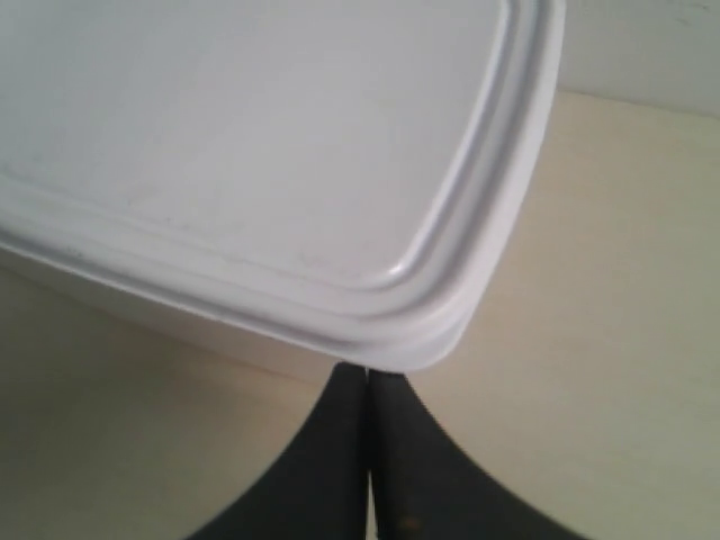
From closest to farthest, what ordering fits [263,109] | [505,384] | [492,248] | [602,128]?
1. [492,248]
2. [263,109]
3. [505,384]
4. [602,128]

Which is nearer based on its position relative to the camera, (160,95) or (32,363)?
(160,95)

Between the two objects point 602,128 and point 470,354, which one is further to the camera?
point 602,128

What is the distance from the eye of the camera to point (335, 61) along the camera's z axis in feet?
0.492

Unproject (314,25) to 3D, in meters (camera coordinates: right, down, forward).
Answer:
(-0.012, -0.064, 0.159)

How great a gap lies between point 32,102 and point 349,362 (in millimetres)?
113

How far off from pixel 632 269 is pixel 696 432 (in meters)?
0.051

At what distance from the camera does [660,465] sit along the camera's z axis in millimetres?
150

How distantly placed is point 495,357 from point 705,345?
0.061 metres

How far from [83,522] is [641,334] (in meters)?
0.170

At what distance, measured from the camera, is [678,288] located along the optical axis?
175 millimetres

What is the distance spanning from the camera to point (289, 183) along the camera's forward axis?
5.12 inches

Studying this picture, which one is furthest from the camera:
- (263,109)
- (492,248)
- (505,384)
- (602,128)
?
(602,128)

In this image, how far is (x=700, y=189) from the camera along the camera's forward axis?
0.630ft

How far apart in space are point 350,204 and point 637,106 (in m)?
0.144

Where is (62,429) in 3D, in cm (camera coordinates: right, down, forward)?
(-9.0, 5.5, 16.9)

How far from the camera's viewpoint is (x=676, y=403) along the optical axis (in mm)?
158

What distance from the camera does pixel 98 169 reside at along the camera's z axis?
0.137m

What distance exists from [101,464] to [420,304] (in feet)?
0.372

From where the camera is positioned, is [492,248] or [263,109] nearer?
[492,248]

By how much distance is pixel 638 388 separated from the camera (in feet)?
0.527

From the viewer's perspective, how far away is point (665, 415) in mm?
156

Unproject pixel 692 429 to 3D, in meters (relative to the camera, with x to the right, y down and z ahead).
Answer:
(0.092, 0.050, 0.154)
